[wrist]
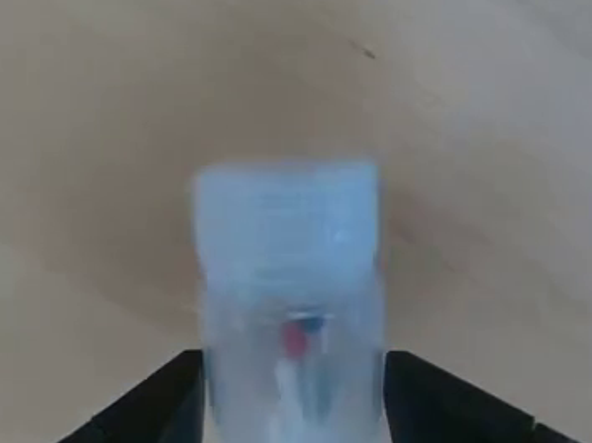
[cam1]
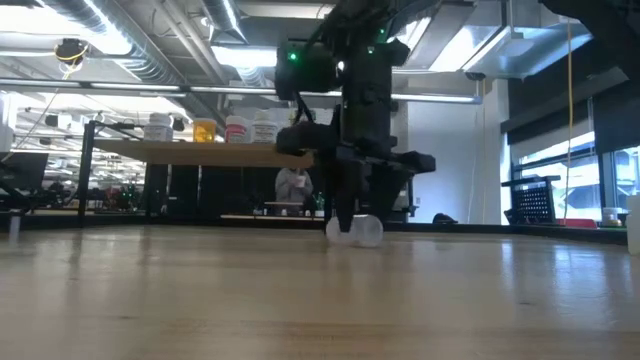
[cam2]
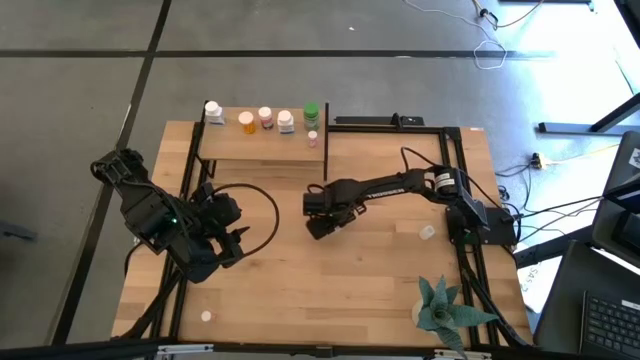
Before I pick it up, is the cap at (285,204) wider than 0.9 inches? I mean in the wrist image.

Yep

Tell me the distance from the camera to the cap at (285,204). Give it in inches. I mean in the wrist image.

Estimated at 4.2 inches.

